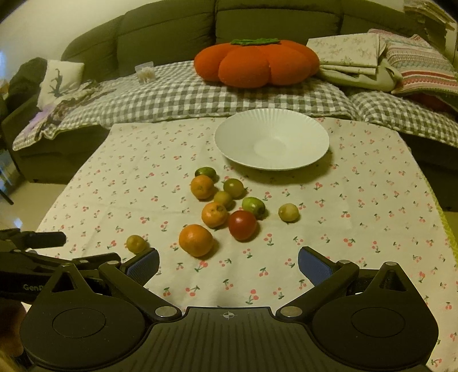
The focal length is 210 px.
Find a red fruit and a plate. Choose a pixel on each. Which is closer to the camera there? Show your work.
Red fruit: pixel (242, 225), depth ≈ 26.8 cm
Plate: pixel (272, 139), depth ≈ 42.4 cm
Comparison: 26.8 < 42.4
Closer: red fruit
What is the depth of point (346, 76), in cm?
52.2
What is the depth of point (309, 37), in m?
0.699
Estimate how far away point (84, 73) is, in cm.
91.2
